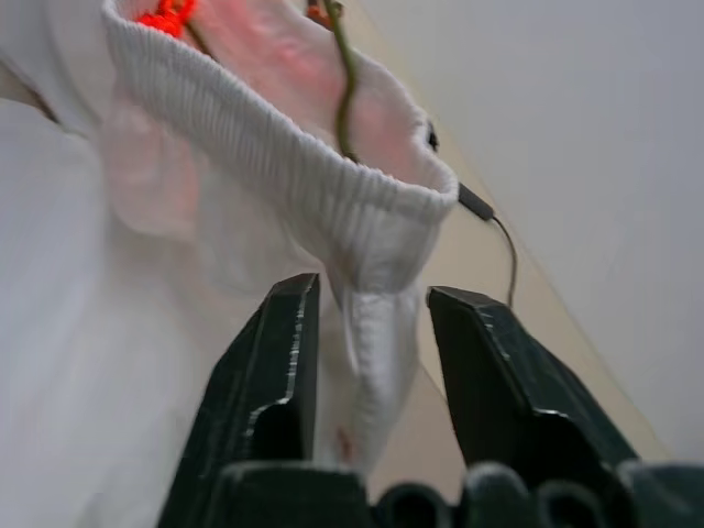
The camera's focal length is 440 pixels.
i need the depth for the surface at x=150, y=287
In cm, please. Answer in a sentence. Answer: Looking through the camera, the surface at x=150, y=287 is about 21.8cm away.
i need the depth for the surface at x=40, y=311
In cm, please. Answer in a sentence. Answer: Looking through the camera, the surface at x=40, y=311 is about 18.8cm away.
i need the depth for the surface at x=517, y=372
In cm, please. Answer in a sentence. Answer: Looking through the camera, the surface at x=517, y=372 is about 6.4cm away.
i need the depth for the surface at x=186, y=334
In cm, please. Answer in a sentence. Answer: Looking through the camera, the surface at x=186, y=334 is about 21.5cm away.
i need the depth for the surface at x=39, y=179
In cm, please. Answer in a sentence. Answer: Looking through the camera, the surface at x=39, y=179 is about 21.4cm away.
